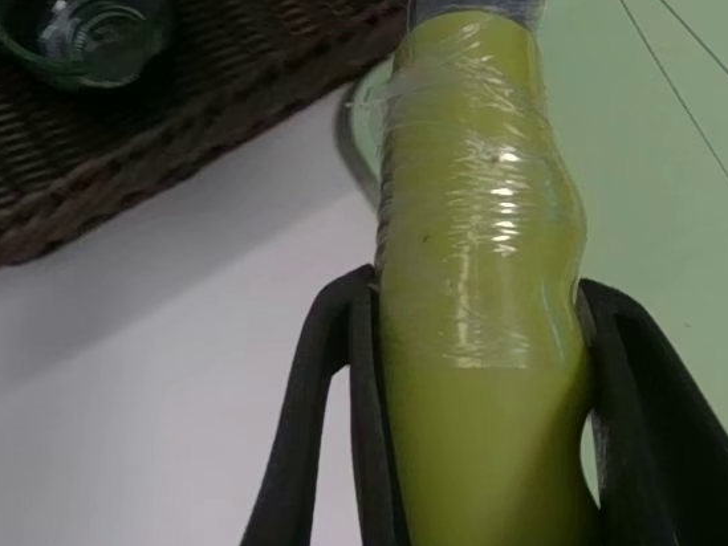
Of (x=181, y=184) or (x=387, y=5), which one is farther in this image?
(x=181, y=184)

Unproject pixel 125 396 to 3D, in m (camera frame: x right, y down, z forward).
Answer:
(-0.109, 0.057, 0.395)

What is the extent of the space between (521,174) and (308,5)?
34.0 centimetres

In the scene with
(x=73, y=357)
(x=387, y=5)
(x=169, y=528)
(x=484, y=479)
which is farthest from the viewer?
(x=73, y=357)

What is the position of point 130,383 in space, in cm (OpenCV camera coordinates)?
(-10.6, 5.1, 39.7)

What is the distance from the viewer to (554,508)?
104 millimetres

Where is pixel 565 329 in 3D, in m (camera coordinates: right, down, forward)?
(0.027, 0.008, 0.112)

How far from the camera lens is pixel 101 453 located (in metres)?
0.388

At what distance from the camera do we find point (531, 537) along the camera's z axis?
0.102 m

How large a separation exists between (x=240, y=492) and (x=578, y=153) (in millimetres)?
224

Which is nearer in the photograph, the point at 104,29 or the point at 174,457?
the point at 174,457

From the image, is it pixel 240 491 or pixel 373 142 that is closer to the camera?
pixel 240 491

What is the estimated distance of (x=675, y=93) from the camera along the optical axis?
1.368 feet

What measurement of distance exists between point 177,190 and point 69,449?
0.131 m

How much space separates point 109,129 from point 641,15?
0.876ft

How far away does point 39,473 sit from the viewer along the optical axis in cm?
38.8

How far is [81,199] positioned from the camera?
1.042ft

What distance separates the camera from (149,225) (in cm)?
41.7

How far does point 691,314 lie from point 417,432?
31.3 centimetres

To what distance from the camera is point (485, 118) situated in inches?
4.73

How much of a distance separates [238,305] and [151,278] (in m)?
0.043

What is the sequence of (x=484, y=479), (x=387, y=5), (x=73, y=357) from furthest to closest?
(x=73, y=357) > (x=387, y=5) > (x=484, y=479)

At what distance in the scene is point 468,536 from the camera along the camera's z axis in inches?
4.03
